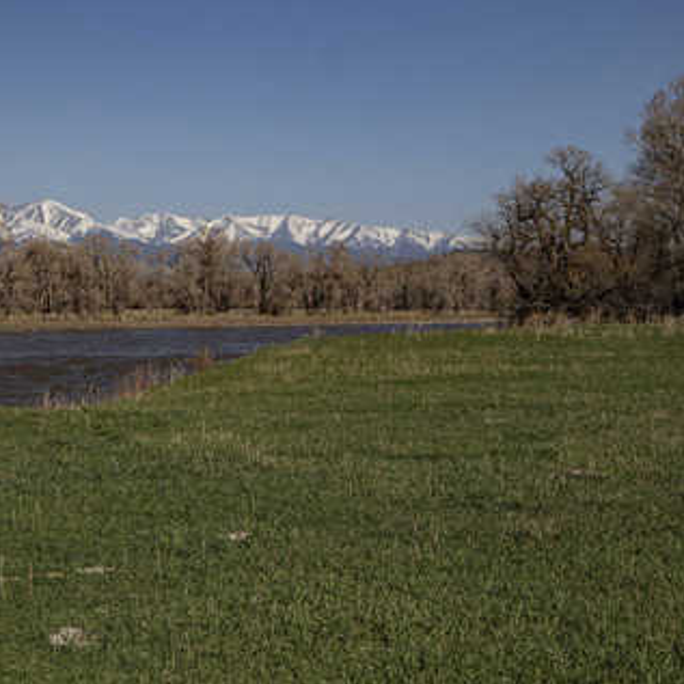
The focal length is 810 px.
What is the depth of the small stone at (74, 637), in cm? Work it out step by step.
Edges: (47, 638), (95, 638)
True size ≈ 38.0 cm
Apparent size = 95 − 47 = 48 px
Depth = focal length × true size ÷ apparent size = 810 × 38.0 ÷ 48 = 641.2 cm
